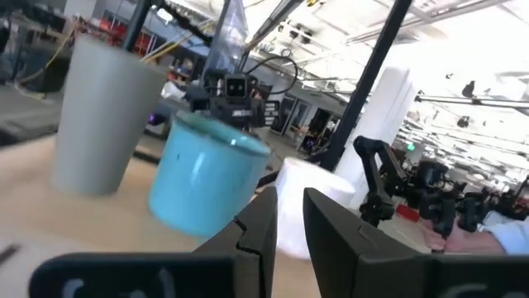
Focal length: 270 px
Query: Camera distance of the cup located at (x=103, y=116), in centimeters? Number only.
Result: 23
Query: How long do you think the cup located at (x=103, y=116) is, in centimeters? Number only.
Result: 14
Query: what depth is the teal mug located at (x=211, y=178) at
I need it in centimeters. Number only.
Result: 24
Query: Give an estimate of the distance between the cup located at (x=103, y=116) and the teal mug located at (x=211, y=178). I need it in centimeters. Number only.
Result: 11
